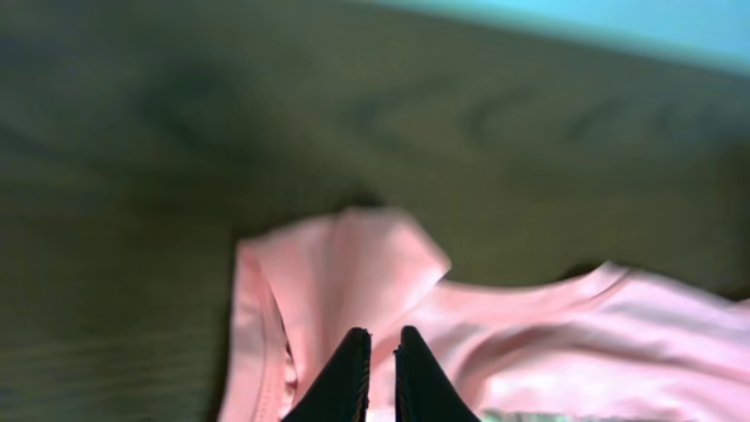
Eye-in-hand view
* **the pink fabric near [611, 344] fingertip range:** 26.1 cm
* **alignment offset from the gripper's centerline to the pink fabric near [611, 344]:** right: 17.3 cm and down: 13.9 cm
